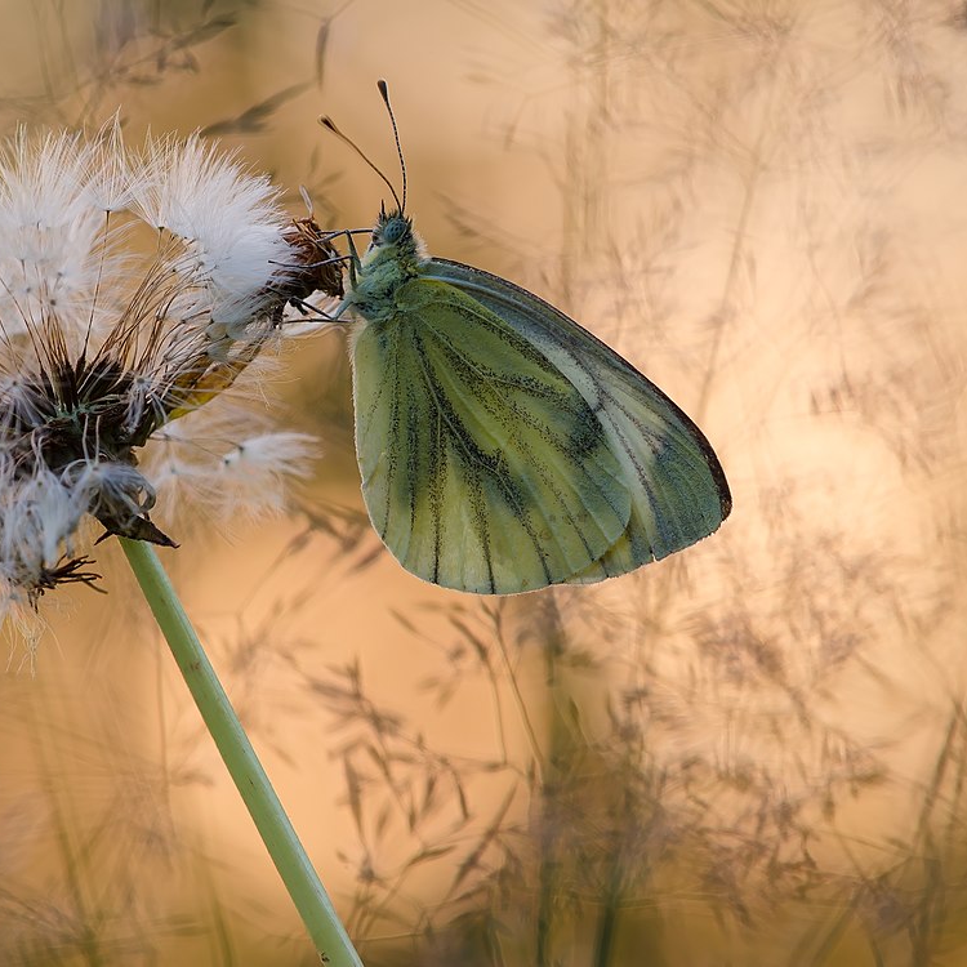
**Question:** Which is the far one, pixel [789, 68] or the butterfly at [509, 429]? Format: JSON
**Answer:** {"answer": "pixel [789, 68]"}

**Question:** Is the camera closer to pixel [854, 93] than to pixel [560, 538]? Format: JSON
**Answer:** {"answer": false}

**Question:** What's the camera depth reading for pixel [846, 239], in metres? Format: JSON
**Answer:** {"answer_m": 0.148}

**Question:** Tell me how far it is between the butterfly at [509, 429] and pixel [854, 93]. Measure in metres. Format: JSON
**Answer:** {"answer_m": 0.057}

